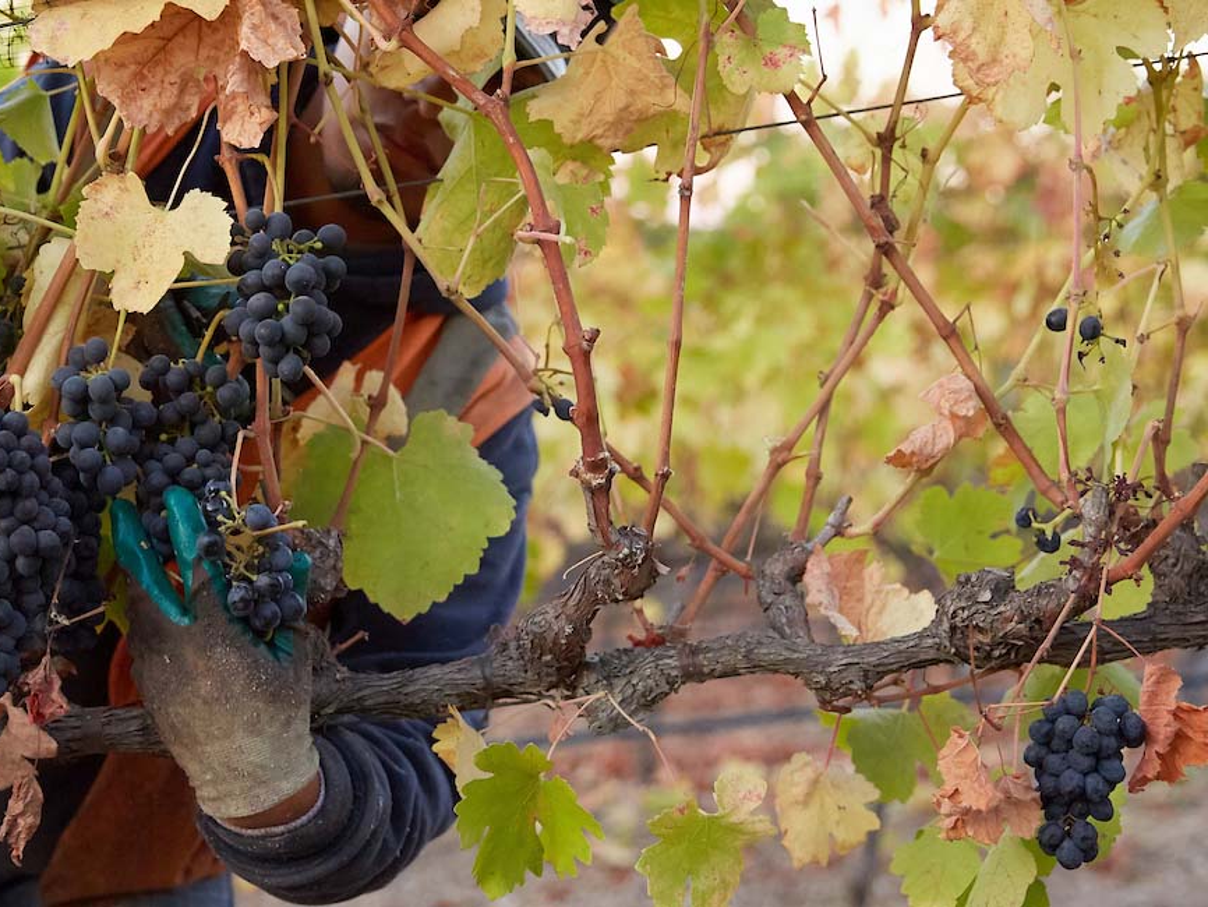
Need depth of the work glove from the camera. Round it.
4 feet
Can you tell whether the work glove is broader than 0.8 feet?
No
